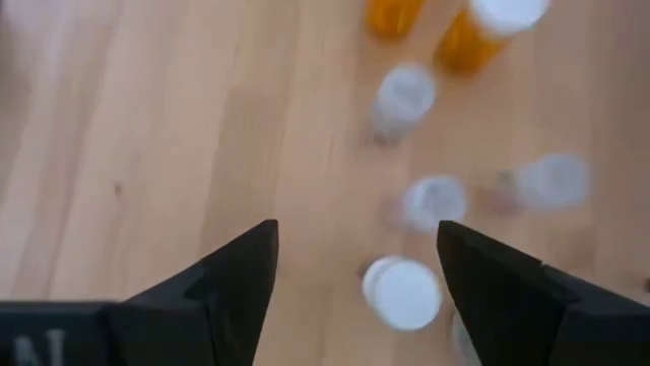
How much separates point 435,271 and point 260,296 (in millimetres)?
170

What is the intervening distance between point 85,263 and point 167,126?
107 millimetres

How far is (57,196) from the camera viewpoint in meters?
0.225

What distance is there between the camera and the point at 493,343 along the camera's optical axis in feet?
0.253

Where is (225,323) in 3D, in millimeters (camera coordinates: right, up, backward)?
(-21, -30, -71)

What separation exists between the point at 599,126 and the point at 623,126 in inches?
0.78

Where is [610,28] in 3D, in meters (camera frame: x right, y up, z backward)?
(0.240, 0.130, -0.274)

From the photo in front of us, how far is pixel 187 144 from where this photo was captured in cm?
23.6

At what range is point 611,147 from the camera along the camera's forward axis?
25.6 cm

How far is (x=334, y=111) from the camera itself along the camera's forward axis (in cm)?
24.7

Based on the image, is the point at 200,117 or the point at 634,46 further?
the point at 634,46

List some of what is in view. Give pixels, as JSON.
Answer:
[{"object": "clear bottles", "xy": [403, 293]}]

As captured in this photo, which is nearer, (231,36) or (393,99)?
(393,99)

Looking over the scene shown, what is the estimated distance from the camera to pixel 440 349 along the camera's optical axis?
8.78 inches

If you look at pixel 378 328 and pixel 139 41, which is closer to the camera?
pixel 378 328

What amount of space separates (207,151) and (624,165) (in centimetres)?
31.9

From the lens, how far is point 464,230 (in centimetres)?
9.6

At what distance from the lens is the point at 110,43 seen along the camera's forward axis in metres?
0.246
